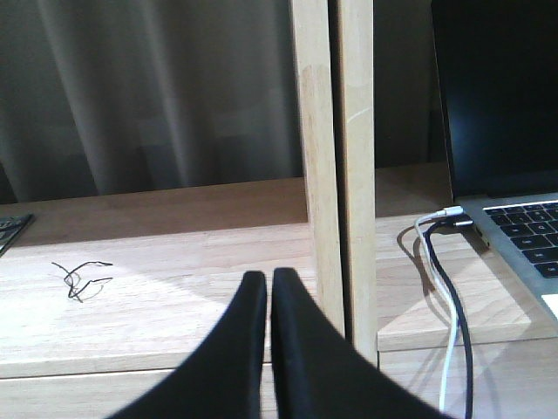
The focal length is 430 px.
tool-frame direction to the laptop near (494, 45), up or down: up
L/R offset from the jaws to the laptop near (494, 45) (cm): 24.2 to the right
